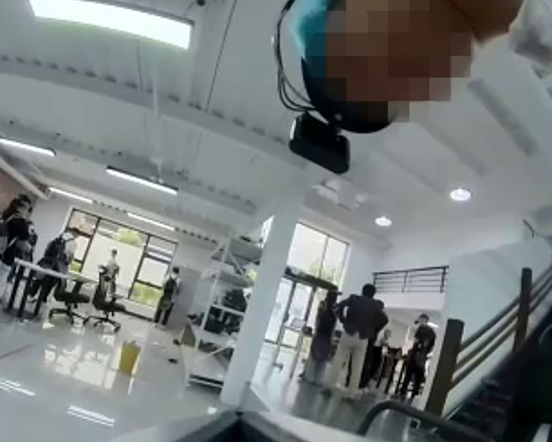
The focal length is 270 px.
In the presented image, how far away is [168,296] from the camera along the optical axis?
496.9 centimetres

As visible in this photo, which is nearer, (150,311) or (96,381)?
(96,381)

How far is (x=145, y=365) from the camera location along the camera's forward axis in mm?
2862

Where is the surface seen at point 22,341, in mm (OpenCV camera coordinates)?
(-2573, 1112, 1887)

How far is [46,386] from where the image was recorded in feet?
4.377

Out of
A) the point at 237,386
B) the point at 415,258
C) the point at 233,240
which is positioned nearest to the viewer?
the point at 237,386

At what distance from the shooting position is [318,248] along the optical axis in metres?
6.411

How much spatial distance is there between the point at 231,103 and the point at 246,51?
0.658m

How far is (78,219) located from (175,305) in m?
2.639

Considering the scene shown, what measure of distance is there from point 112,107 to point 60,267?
254.6 centimetres

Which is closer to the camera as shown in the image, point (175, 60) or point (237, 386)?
point (175, 60)

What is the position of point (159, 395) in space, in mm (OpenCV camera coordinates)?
(-1084, 1622, 2061)

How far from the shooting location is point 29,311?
9.693 feet

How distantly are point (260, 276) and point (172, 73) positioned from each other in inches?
89.90

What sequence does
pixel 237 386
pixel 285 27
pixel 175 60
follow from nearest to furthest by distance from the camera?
pixel 285 27, pixel 175 60, pixel 237 386

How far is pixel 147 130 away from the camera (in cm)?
332.2

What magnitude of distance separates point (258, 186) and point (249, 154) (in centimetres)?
79.6

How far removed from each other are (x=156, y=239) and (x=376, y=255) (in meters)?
5.215

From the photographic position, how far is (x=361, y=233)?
22.344 feet

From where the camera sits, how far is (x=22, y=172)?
4.186 meters

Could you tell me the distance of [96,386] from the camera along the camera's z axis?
67.53 inches

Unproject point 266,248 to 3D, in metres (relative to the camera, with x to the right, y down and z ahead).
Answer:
(-0.114, 0.313, 3.184)

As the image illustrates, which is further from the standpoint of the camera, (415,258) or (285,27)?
(415,258)
